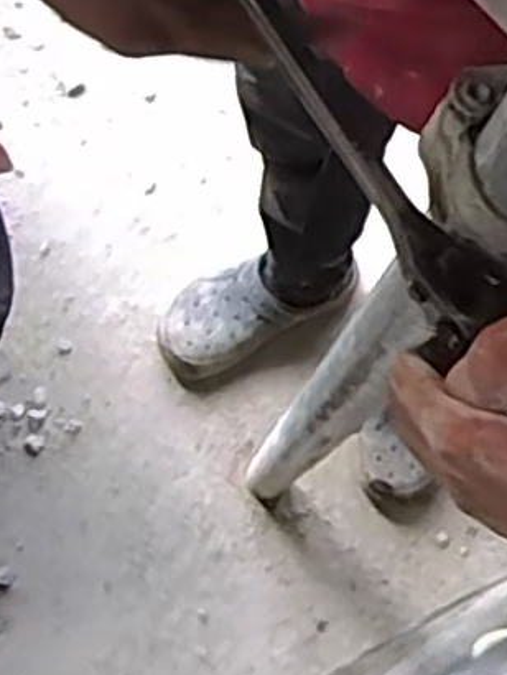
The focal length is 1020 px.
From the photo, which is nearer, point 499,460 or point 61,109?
point 499,460

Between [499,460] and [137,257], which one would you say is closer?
[499,460]

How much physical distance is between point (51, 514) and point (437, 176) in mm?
972

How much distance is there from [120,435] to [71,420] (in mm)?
63

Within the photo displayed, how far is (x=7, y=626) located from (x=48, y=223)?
488mm

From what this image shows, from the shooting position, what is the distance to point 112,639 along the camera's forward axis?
1197mm

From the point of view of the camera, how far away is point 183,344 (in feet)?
4.06

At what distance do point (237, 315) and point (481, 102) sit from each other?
0.92m

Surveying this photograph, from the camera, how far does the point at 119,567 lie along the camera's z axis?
1214 mm

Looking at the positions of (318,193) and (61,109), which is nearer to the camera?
(318,193)

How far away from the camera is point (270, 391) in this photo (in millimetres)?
1276

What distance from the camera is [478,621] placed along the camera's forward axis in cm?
119.1

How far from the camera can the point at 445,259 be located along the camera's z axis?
1.041 feet

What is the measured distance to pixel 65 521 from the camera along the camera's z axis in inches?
48.11

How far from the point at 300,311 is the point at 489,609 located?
395mm

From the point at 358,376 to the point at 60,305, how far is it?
2.594 ft

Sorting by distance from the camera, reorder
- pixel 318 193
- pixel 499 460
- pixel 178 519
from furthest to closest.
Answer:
pixel 178 519, pixel 318 193, pixel 499 460

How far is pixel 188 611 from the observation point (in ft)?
3.98

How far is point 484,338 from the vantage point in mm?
277

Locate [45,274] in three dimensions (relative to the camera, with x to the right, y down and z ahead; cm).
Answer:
(-26.7, -8.2, 128.7)

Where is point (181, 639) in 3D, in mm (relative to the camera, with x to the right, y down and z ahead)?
(-84, 342, 1204)

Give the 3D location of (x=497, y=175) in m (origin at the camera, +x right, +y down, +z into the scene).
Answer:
(0.072, -0.048, 0.303)

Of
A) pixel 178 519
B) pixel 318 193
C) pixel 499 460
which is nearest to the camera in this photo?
pixel 499 460
